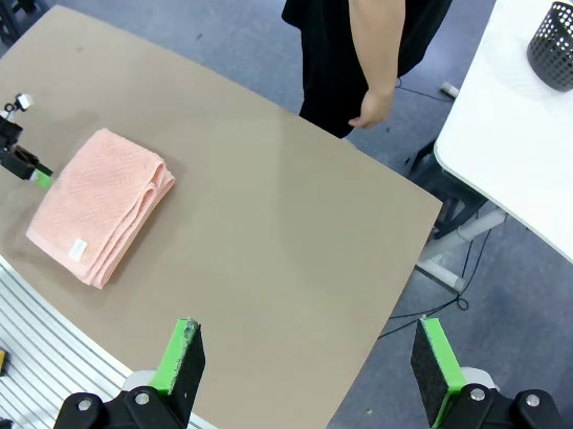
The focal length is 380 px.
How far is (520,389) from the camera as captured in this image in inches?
57.75

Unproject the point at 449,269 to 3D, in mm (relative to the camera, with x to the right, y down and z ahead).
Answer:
(762, 253, 1641)

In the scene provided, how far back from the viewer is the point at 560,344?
154.4cm

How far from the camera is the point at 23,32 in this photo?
5.822 feet

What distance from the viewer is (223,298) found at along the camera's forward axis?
0.65m

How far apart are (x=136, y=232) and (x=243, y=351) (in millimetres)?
286

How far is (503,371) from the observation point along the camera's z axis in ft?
4.90

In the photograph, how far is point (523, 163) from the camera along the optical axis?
0.81 m

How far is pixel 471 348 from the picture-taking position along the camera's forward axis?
152.7 cm

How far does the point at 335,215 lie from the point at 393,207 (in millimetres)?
120

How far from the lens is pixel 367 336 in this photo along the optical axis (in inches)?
25.62

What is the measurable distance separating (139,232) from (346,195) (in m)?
0.40

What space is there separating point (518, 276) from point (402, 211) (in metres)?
1.35

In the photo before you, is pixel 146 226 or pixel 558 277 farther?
pixel 558 277

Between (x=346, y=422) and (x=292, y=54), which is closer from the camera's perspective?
(x=346, y=422)

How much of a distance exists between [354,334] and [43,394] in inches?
28.50

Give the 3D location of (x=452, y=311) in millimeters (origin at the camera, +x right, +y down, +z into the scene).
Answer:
(759, 440, 1583)

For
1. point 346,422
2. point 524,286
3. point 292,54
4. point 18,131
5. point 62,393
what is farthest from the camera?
point 292,54

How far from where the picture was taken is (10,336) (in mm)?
716

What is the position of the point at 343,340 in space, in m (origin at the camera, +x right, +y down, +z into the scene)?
(0.101, 0.225, 0.646)

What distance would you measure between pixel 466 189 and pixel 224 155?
98.7 centimetres

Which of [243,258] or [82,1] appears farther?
[82,1]

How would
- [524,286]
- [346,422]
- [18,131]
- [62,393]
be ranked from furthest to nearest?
[524,286] → [346,422] → [62,393] → [18,131]
